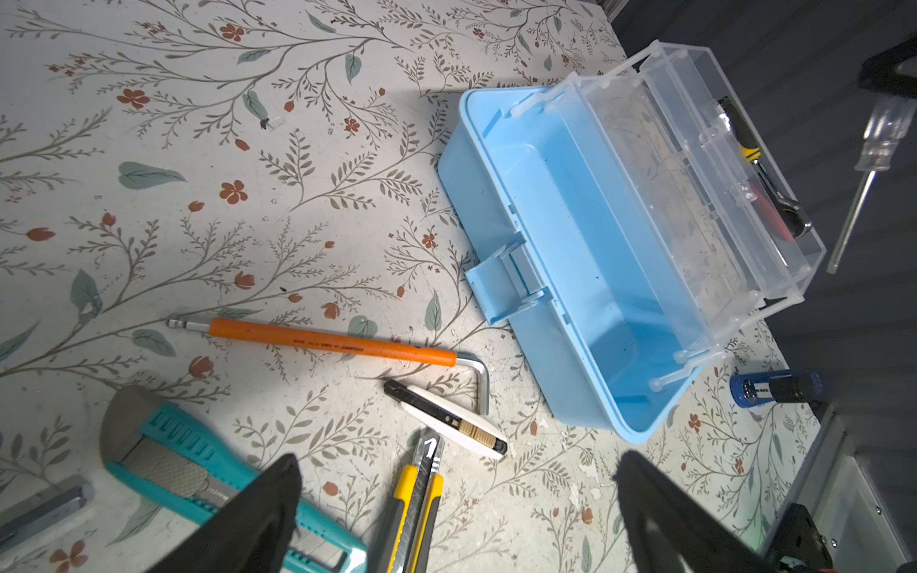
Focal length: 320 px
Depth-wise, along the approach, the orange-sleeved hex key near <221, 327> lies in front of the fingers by 3.9 in.
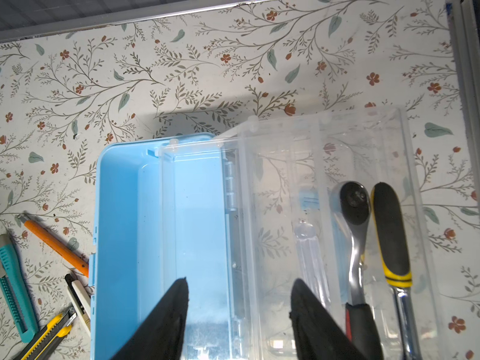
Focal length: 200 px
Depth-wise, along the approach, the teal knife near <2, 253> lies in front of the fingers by 6.8 in.
